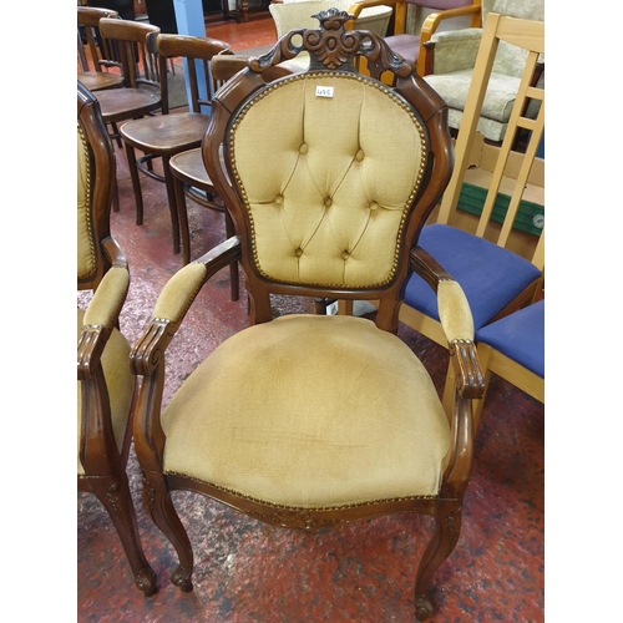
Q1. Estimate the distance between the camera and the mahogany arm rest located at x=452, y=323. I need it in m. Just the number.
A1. 1.48

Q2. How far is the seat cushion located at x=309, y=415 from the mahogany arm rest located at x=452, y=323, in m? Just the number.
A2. 0.33

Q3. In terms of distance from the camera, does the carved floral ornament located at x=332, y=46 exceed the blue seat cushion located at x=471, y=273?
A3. Nope

